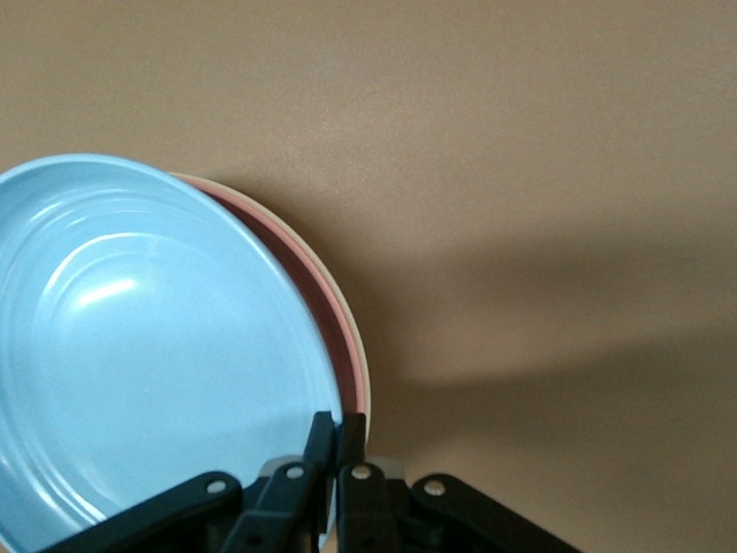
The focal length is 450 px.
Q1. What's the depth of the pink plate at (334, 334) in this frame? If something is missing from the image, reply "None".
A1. ~17.8cm

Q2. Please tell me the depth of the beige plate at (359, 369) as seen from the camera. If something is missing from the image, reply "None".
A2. ~17.7cm

